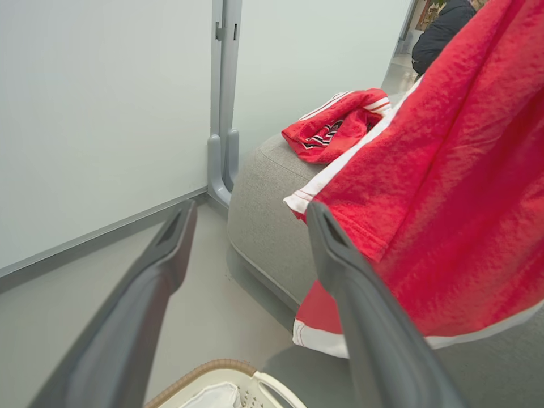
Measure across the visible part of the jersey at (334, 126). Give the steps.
Physical span ≈ 16.3 cm
Opposite edges: (295, 153), (385, 92)
Span in the image = √((385 − 295)² + (153 − 92)²) = 109 px
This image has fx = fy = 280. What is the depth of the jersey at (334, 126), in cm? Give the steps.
Depth = focal length × physical span ÷ span in the image = 280 × 16.3 ÷ 109 = 41.9 cm
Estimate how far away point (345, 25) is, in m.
0.87
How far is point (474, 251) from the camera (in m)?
0.21
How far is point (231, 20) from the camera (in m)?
0.62
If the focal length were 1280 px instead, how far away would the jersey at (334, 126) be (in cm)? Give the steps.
Depth = focal length × physical span ÷ span in the image = 1280 × 16.3 ÷ 109 = 191.4 cm
